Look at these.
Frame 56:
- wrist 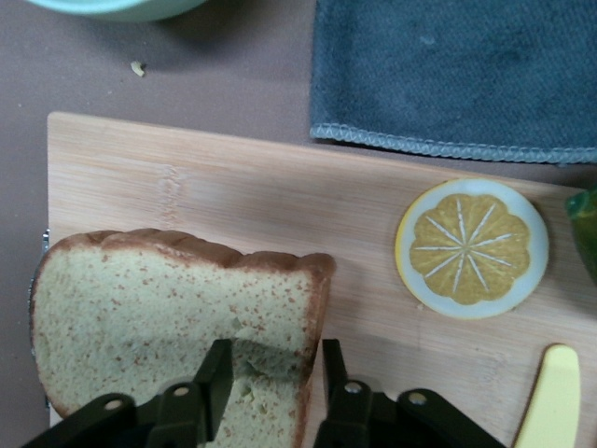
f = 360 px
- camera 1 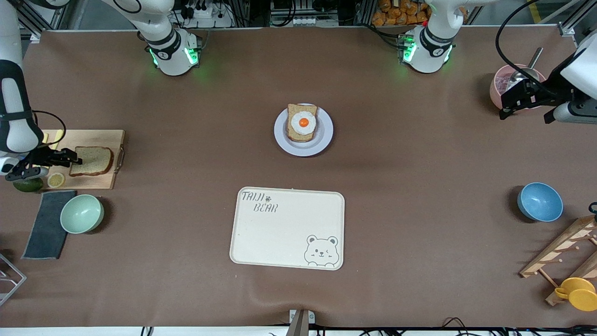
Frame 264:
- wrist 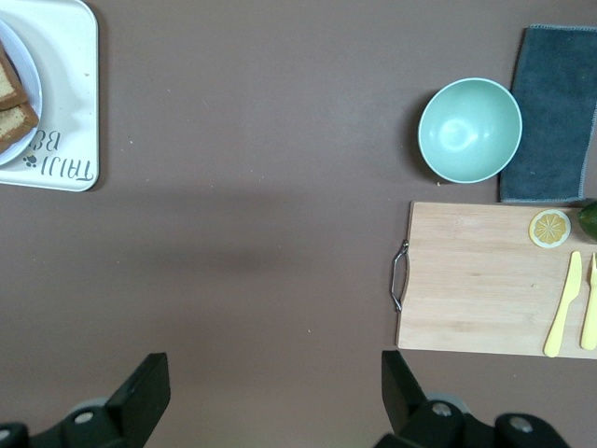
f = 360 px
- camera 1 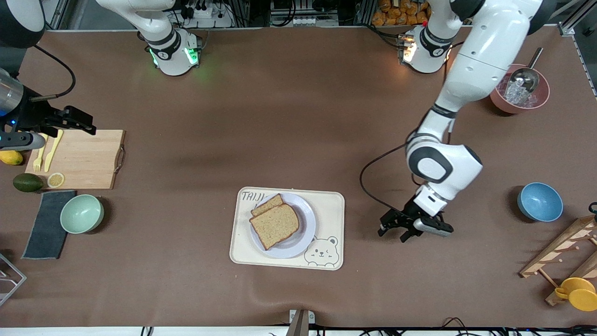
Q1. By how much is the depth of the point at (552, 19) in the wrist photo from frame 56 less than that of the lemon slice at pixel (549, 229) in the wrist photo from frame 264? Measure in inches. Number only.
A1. 15.4

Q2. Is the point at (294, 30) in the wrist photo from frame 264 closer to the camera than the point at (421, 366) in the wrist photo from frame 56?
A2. No.

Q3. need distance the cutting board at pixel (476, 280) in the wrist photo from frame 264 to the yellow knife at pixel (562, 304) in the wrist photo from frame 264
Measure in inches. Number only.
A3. 5.6

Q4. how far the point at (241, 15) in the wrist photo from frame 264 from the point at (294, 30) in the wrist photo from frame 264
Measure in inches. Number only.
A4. 3.0

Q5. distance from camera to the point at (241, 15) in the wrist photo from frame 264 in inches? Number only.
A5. 19.5

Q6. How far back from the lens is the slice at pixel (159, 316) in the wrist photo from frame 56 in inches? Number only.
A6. 6.4

